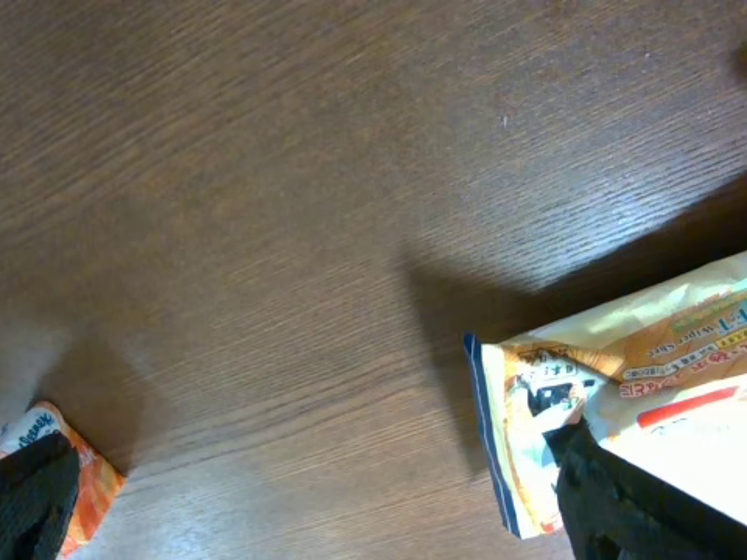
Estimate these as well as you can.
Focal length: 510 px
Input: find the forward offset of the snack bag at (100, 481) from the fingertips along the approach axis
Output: ~16.0 cm
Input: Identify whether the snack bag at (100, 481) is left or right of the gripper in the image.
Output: Left
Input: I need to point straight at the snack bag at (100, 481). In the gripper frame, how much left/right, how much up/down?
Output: Left 13.6 cm, then down 17.4 cm
